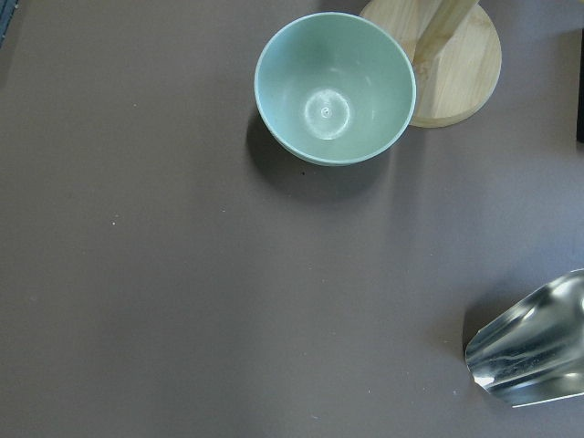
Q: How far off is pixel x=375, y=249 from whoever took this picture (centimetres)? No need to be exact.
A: 38
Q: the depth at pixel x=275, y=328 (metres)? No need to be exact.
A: 0.37
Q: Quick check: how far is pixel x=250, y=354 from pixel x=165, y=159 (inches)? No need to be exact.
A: 7
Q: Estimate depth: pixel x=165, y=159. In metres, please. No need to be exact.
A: 0.39
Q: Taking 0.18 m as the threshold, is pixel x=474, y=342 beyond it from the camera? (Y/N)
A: Y
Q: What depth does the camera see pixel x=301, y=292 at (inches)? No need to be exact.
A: 15
